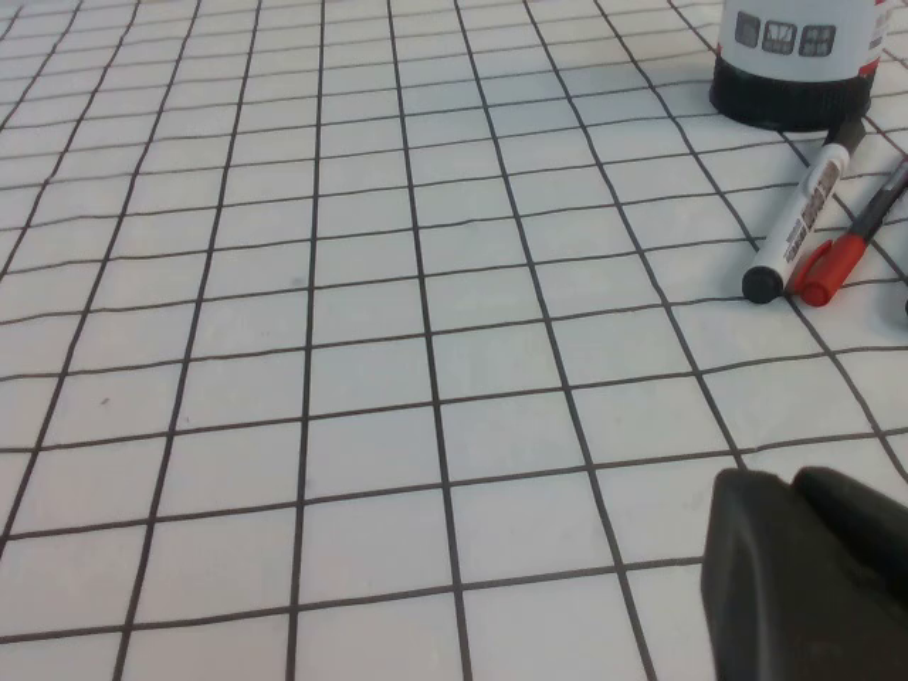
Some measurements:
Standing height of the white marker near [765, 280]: 1.5 cm
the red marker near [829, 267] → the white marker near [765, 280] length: 2.7 cm
